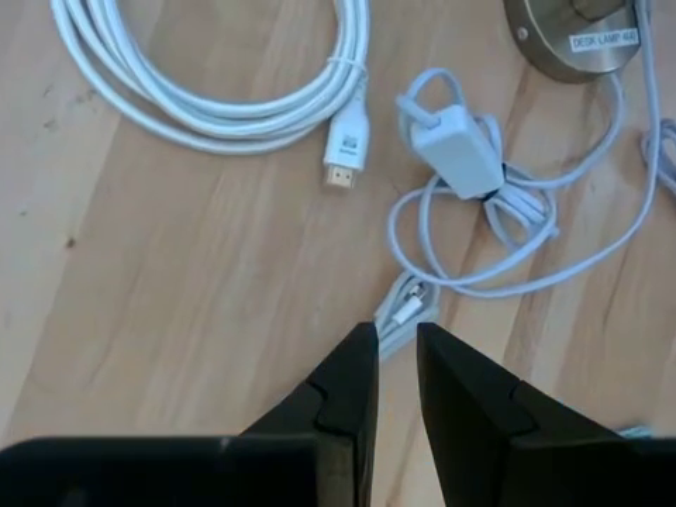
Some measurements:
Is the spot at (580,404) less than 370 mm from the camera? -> yes
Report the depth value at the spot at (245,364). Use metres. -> 0.219 m
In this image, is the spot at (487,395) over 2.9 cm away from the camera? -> yes
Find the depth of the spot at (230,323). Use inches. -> 8.5 in
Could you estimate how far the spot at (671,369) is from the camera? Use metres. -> 0.314 m
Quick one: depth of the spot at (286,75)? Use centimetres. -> 21.8 cm
